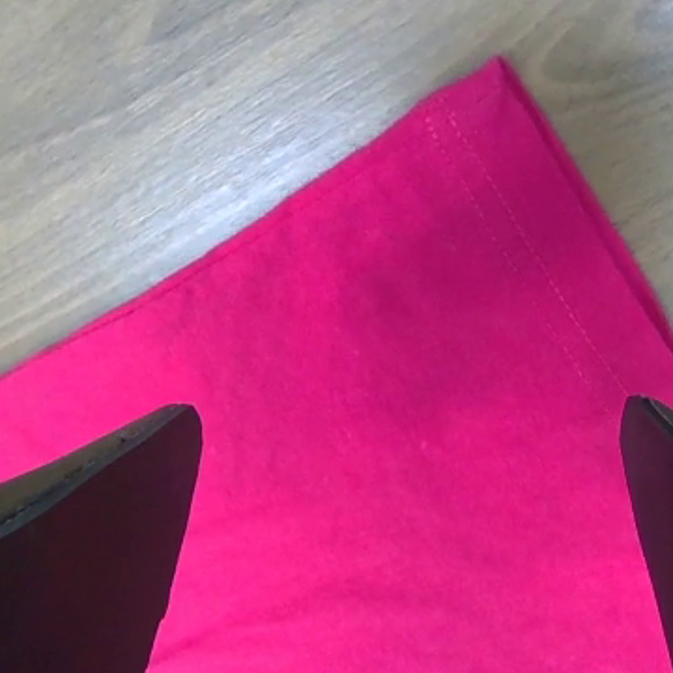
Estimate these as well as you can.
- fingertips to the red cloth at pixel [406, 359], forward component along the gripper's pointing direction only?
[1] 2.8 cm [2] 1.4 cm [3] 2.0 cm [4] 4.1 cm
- 4
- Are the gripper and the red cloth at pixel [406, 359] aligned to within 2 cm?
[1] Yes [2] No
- 2
